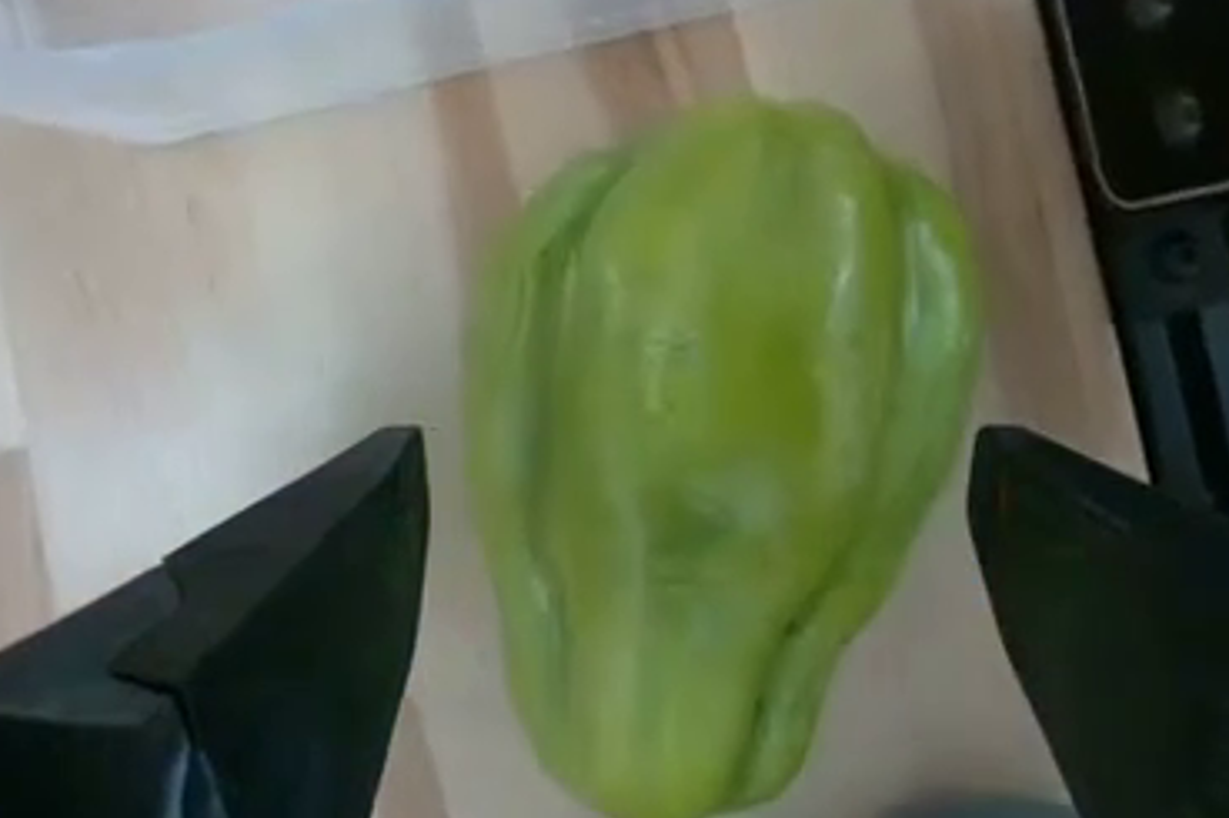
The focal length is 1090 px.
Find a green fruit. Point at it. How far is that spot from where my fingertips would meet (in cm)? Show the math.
Where the fingertips would meet: at (702, 485), depth ≈ 11.0 cm
Green fruit: at (719, 355), depth ≈ 12.7 cm
Forward = object depth − fingertip depth = 12.7 − 11.0 = 1.7 cm
Right of the fingertips ≈ 0.4 cm
Down from the fingertips ≈ -1.2 cm
Total distance = √(forward² + right² + down²) = √(1.7² + 0.4² + (-1.2)²) = 2.1 cm
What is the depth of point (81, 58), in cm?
18.1
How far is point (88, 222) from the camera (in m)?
0.180
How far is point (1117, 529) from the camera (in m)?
0.081
